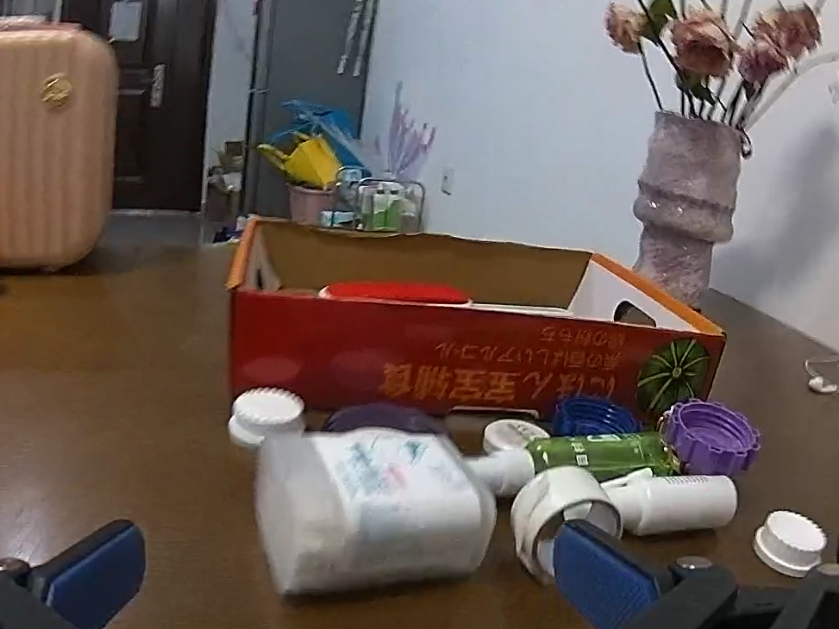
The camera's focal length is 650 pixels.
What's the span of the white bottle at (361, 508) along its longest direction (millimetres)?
approximately 96 millimetres
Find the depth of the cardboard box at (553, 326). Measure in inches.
approximately 14.8 inches
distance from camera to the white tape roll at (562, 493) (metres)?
approximately 0.252 metres
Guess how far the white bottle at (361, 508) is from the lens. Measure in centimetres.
approximately 22.9 centimetres
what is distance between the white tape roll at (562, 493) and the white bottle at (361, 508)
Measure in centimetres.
approximately 8.6 centimetres
